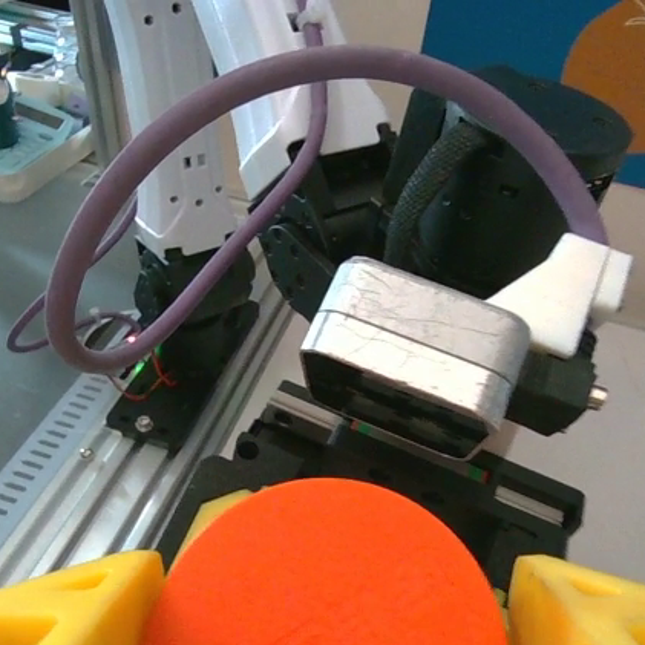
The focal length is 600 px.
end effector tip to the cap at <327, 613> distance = 17mm
